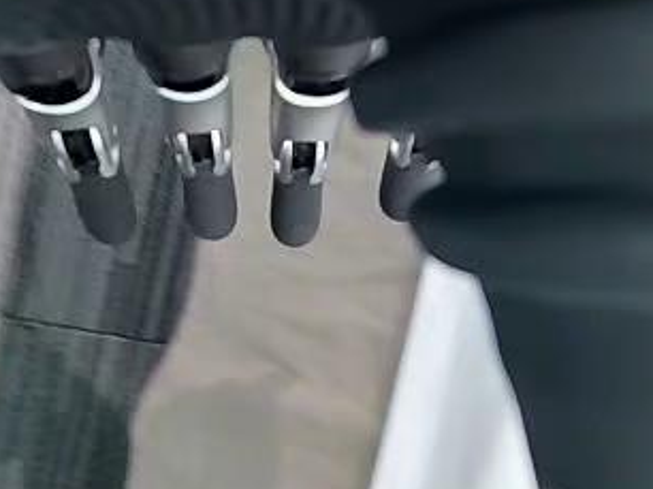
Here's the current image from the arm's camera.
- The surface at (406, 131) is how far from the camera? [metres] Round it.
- Roughly 0.07 metres
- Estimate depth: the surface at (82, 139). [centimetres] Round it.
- Roughly 13 centimetres
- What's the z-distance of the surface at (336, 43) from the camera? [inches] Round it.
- Roughly 3 inches
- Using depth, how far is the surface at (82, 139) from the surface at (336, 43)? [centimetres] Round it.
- Roughly 7 centimetres
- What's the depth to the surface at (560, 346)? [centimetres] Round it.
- Roughly 7 centimetres
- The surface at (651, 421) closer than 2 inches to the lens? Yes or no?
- No
